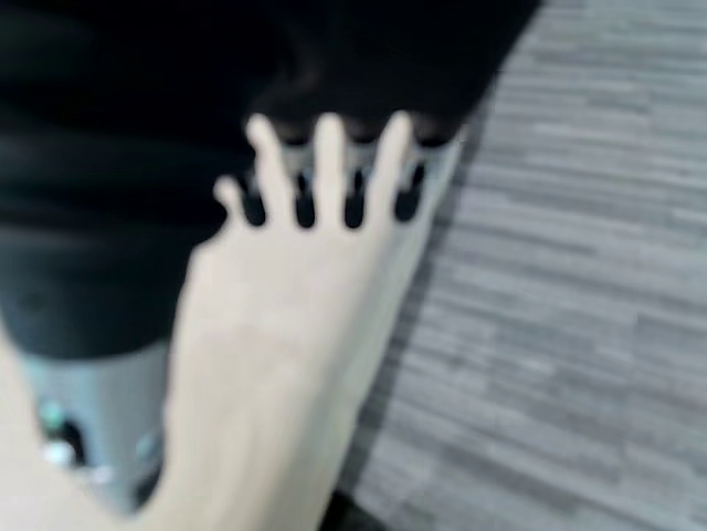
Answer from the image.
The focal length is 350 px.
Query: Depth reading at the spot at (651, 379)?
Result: 21.4 inches.
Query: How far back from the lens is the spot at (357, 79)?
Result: 2.7 inches.
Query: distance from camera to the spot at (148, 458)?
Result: 5.9 inches.
